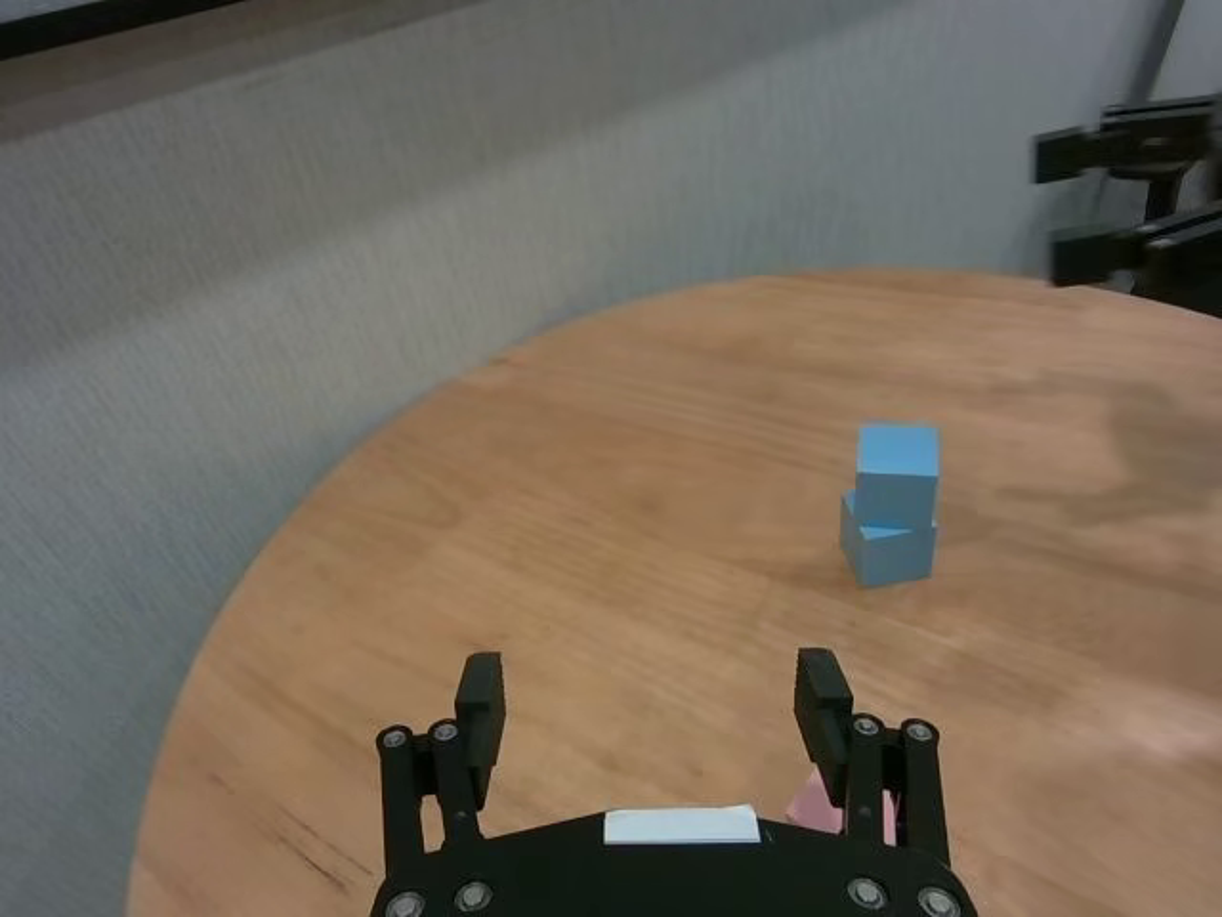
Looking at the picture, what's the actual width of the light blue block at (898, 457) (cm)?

3.0 centimetres

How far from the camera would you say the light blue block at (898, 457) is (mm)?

291 millimetres

